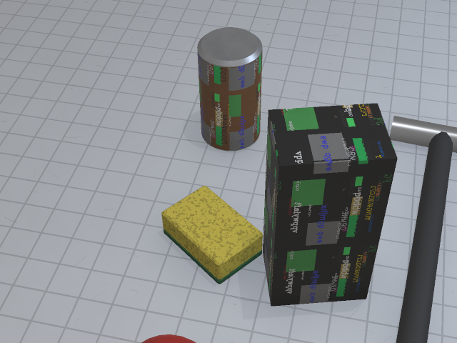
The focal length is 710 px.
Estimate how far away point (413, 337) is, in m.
0.587
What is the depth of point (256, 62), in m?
0.710
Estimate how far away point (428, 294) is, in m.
0.620
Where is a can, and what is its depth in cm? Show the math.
Location: (230, 88)
Edge pixels: (229, 27), (229, 151)
Span in pixels = 151 − 27 = 124 px
Actual span ≈ 13.3 cm
Distance from the camera = focal length × actual span / span in pixels = 710 × 13.3 / 124 = 76.2 cm
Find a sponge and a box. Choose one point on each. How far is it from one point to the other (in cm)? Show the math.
Sponge: at (212, 234), depth ≈ 66.0 cm
Box: at (325, 201), depth ≈ 54.5 cm
Gap in the image plane ≈ 9.6 cm
Depth gap = 66.0 − 54.5 = 11.5 cm
Total distance = √(gap in the image plane² + depth gap²) = √(9.6² + 11.5²) = 15.0 cm
